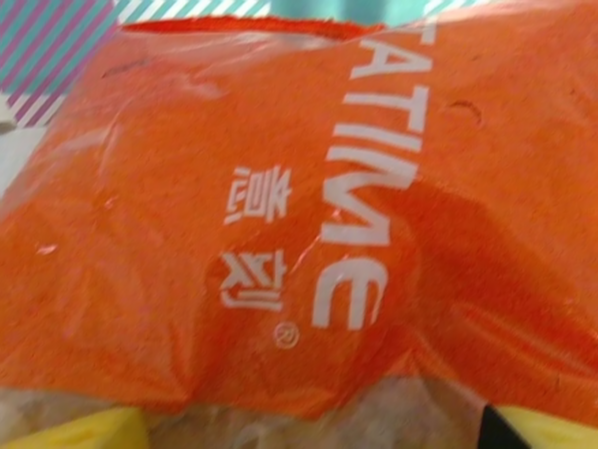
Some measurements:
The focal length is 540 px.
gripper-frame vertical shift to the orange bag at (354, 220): 0.032 m up
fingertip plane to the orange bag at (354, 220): 0.020 m
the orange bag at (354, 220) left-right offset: 0.007 m right
